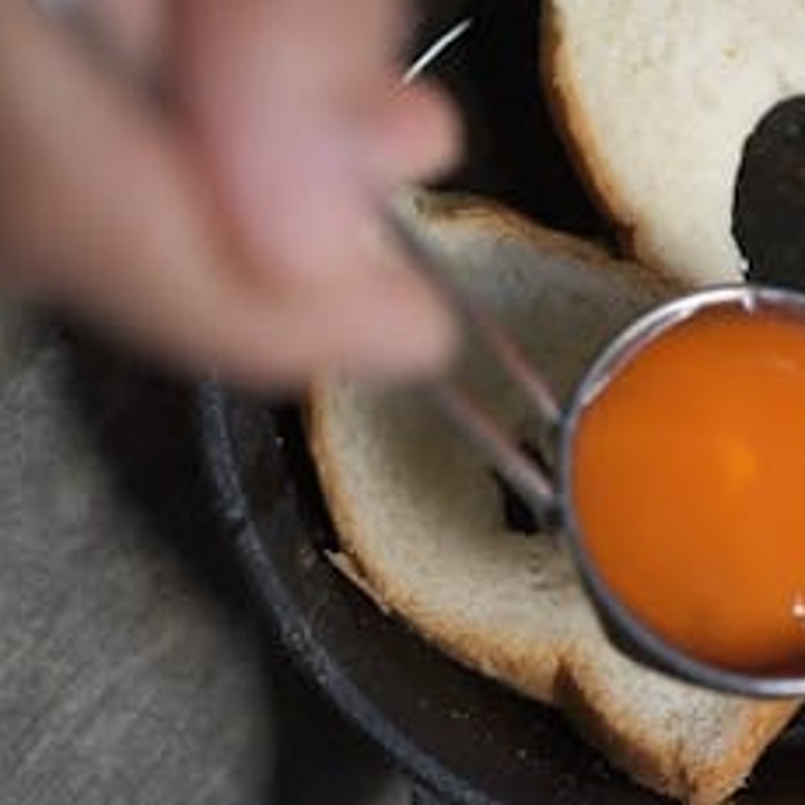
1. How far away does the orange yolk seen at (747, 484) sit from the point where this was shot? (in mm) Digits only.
468
